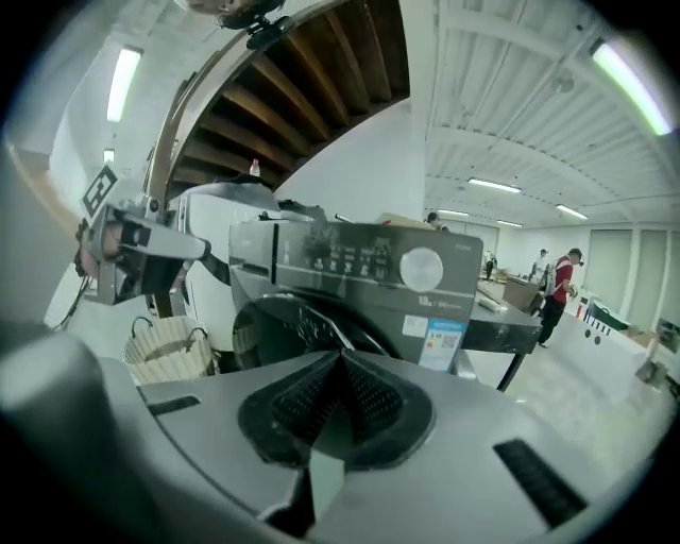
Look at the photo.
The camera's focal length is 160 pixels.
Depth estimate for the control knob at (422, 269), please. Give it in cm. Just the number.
22.7
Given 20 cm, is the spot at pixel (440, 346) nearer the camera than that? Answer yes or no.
No
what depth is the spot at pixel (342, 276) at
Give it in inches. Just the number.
11.1
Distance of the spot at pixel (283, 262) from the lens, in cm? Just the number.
32.5
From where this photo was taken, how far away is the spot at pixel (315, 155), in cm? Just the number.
160.7
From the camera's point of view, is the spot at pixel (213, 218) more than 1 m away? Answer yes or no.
No
